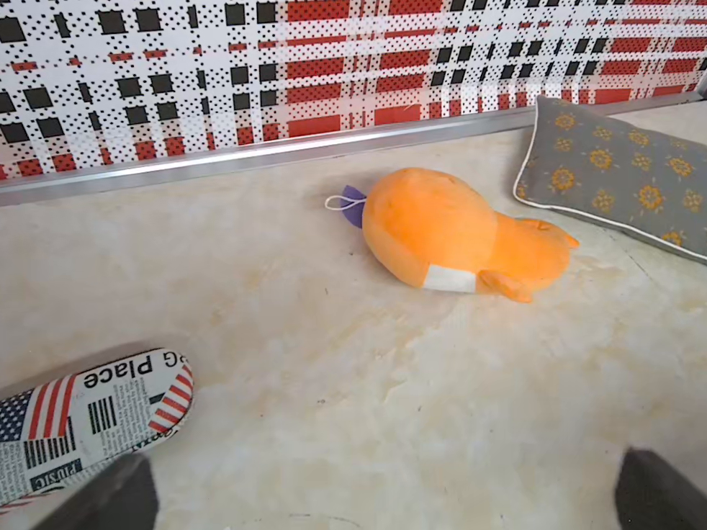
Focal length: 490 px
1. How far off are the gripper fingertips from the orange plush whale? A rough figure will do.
About 31 cm.
